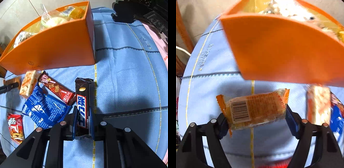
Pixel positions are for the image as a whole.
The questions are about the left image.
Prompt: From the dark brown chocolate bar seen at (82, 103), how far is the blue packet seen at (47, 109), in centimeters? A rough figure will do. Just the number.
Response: 8

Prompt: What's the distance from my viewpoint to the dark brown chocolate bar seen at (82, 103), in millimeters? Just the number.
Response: 106

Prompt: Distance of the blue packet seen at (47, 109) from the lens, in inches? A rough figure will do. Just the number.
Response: 6

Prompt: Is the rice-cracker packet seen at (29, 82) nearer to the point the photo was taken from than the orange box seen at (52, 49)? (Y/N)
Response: N

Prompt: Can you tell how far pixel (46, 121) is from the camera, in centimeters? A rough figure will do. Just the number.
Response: 13

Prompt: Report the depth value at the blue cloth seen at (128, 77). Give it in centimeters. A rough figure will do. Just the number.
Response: 15

